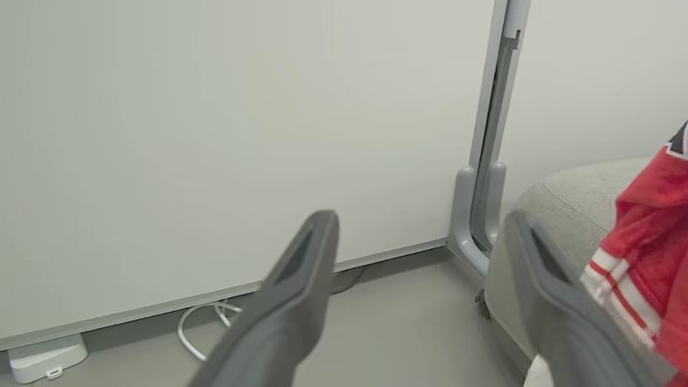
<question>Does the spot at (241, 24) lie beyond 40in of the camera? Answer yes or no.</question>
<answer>no</answer>
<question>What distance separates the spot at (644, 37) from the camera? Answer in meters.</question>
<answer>0.826m</answer>
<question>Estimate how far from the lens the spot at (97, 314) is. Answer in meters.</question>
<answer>0.720m</answer>
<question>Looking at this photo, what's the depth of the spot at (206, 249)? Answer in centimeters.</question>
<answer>73.1cm</answer>
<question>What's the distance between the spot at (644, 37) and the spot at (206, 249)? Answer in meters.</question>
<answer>0.942m</answer>
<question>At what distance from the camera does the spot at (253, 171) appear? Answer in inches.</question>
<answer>27.5in</answer>
